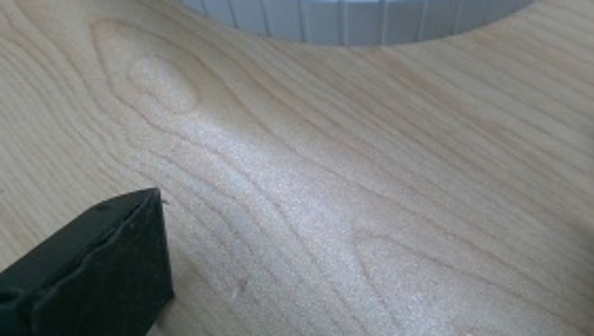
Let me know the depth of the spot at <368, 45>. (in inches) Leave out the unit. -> 4.9
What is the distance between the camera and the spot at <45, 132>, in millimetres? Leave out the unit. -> 123
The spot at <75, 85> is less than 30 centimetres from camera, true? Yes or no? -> Yes
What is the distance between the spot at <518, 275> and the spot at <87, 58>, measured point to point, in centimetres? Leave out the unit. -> 12.4
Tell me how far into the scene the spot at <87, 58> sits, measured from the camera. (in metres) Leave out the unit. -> 0.134
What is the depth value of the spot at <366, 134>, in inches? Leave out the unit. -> 4.4
